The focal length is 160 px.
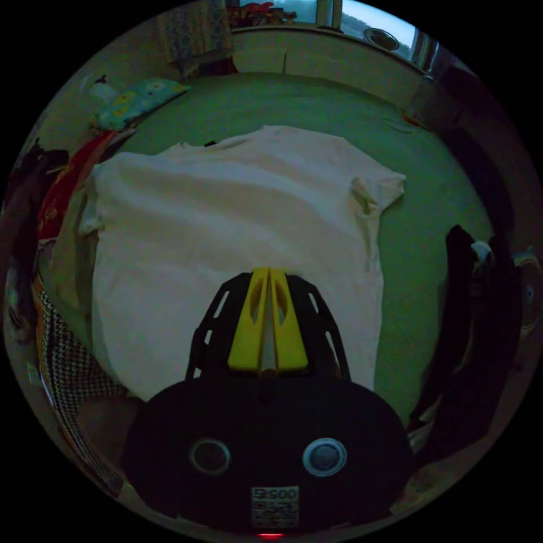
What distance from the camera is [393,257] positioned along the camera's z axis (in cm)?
25.0

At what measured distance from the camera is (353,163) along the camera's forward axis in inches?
12.06

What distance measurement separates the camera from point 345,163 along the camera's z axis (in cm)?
30.1

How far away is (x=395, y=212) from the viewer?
278mm

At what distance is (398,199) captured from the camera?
286 mm
